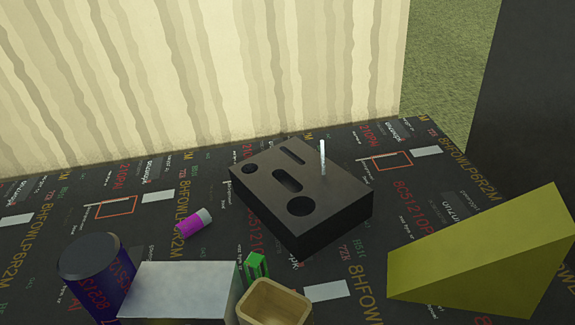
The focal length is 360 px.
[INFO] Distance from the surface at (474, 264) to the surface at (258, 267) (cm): 24.2
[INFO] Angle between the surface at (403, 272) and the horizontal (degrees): 43
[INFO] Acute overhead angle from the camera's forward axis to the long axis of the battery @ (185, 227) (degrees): 52
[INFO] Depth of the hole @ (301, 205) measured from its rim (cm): 2.4
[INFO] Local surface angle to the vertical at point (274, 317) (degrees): 90
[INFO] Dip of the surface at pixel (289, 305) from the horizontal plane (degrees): 90
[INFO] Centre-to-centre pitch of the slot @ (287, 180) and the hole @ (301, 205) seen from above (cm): 6.2
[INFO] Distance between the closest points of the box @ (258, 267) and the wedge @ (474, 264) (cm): 15.1
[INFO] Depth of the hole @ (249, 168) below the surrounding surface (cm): 1.7
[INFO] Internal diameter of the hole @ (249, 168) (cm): 2.9
